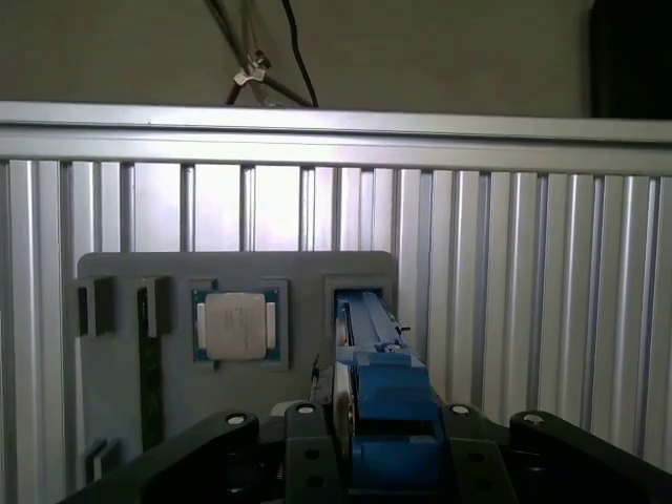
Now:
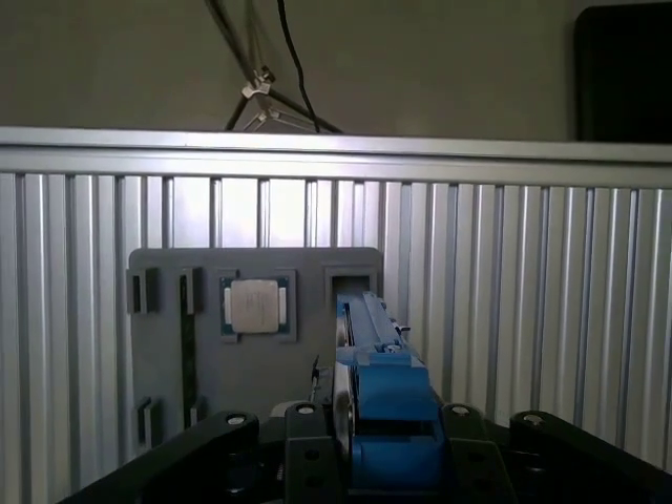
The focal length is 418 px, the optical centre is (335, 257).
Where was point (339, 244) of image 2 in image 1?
[343, 247]
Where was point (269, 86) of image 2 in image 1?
[264, 72]
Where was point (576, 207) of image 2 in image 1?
[636, 200]
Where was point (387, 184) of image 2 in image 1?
[403, 172]
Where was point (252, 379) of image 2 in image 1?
hidden
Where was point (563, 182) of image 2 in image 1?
[620, 169]
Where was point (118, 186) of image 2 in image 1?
[65, 175]
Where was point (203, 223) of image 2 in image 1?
[172, 222]
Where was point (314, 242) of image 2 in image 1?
[311, 245]
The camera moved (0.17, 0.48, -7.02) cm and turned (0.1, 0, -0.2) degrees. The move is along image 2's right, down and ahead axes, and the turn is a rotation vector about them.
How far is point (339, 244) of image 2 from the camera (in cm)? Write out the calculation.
In image 1: (343, 247)
Lens distortion: small
Corrected for the turn = (343, 247) rotated by (-0.1, 0, 0.2) degrees = (343, 248)
Shift in x = 343 - 339 = 4 px, too small to triangulate
Depth ≈ 34.8 cm
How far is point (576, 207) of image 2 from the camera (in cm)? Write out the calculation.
In image 1: (636, 200)
Lens distortion: small
Corrected for the turn = (636, 200) rotated by (-0.1, 0, 0.2) degrees = (636, 202)
Shift in x = 636 - 576 = 60 px
Pixels from centre = 636 - 335 = 301 px
Depth = (focal length × move right - pixels from centre × move ahead) / shift = (418 × 0.17 - 301 × (-7.02)) / 60 = (71.06 - (-2113.02)) / 60 = 2184.08 / 60 = 36.4 cm
